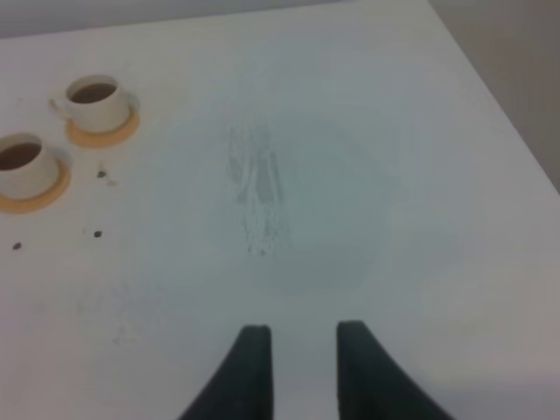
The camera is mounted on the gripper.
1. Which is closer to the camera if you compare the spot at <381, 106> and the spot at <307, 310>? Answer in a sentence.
Out of the spot at <381, 106> and the spot at <307, 310>, closest to the camera is the spot at <307, 310>.
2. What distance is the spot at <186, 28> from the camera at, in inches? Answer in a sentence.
Measured from the camera, the spot at <186, 28> is 26 inches away.
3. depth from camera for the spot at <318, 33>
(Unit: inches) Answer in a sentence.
The camera sees the spot at <318, 33> at a depth of 25 inches.
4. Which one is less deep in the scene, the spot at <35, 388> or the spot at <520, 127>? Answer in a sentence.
Comparing how far the spot at <35, 388> and the spot at <520, 127> are from the camera, the nearer is the spot at <35, 388>.
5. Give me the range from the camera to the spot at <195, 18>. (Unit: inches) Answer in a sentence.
The spot at <195, 18> has a depth from the camera of 27 inches.
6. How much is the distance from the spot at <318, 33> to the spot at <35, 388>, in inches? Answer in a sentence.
Measured point to point, the spot at <318, 33> and the spot at <35, 388> are 24 inches apart.
